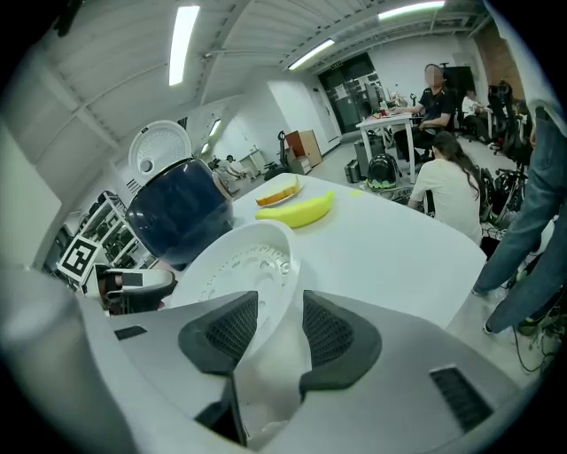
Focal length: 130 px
From the camera, how far is the point at x=200, y=215? Answer: The point at x=200, y=215 lies at roughly 27.2 cm from the camera.
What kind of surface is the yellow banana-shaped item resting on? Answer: It is resting on a smooth white tabletop.
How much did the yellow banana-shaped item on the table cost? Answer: I can't tell its price from the photo.
distance from camera to the spot located at x=243, y=266? Answer: The depth of the spot located at x=243, y=266 is 17.7 cm.
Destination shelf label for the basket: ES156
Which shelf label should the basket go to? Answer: Shelf label ES156
The point at x=191, y=173 — depth? Answer: From where the picture was taken, the point at x=191, y=173 is about 25.9 cm away.
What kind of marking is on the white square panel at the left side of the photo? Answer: It has a black-and-white blocky square marker, like a printed tag.
